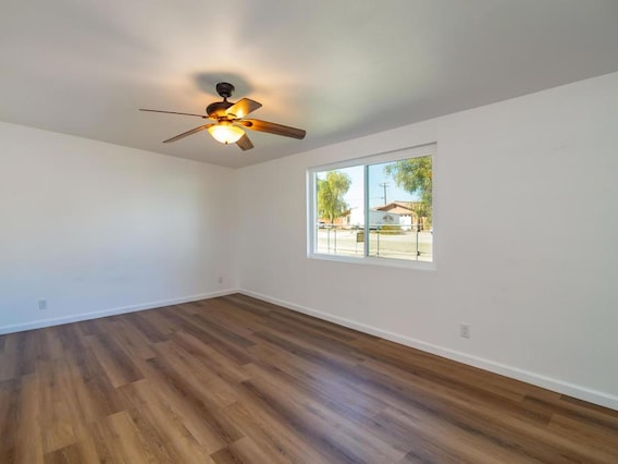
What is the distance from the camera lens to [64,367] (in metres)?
2.73

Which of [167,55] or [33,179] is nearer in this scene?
[167,55]

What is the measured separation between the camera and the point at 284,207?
4817mm

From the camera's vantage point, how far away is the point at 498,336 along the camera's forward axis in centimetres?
272

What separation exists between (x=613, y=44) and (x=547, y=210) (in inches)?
44.2

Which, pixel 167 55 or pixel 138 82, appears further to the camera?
pixel 138 82

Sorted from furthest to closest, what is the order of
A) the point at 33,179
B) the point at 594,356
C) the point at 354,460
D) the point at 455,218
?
the point at 33,179 > the point at 455,218 > the point at 594,356 > the point at 354,460

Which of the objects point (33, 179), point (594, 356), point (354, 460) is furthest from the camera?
point (33, 179)

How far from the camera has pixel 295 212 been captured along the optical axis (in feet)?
15.2

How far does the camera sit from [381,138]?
3.50 m

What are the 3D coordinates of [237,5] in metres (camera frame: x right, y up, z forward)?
(-0.37, 1.17, 1.57)

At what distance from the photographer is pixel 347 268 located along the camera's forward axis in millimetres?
3927

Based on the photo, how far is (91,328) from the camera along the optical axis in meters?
3.74

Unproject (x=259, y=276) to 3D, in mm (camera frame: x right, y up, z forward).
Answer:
(-874, -769, 5307)

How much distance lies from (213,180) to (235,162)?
0.56 metres

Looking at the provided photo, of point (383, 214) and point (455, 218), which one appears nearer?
point (455, 218)

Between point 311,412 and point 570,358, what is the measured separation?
2.01 meters

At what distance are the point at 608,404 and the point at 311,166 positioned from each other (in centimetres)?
368

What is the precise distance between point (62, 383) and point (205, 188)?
3.49 m

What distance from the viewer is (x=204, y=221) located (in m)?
5.30

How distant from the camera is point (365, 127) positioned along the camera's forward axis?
3371 mm

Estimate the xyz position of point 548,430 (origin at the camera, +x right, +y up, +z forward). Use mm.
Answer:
(1518, -1261, 1999)

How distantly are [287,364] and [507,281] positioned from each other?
2074mm
